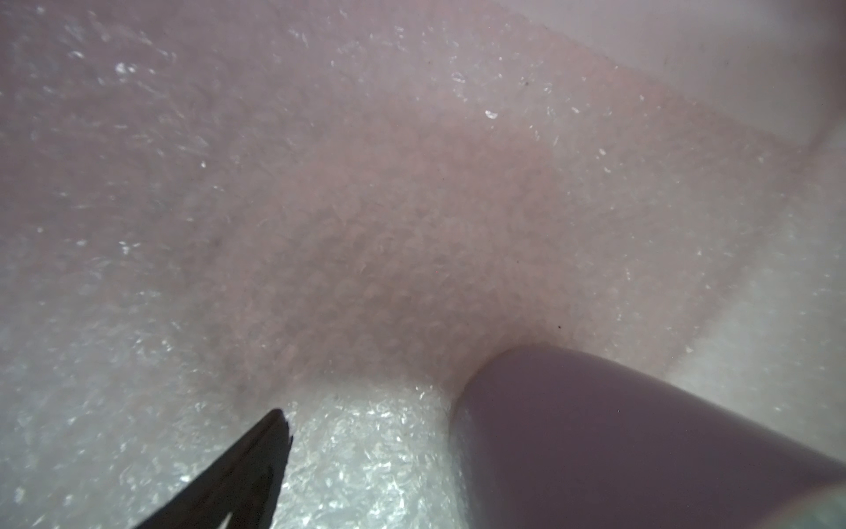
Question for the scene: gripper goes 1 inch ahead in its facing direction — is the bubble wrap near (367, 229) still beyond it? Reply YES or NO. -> YES
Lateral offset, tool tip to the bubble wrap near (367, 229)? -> Roughly 0.8 inches left.
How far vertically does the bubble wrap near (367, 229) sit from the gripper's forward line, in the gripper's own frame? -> 1.9 inches up relative to the gripper axis.
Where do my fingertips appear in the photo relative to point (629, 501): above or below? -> In the photo, the fingertips are above point (629, 501).
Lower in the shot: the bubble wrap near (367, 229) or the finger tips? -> The finger tips are lower in the shot.
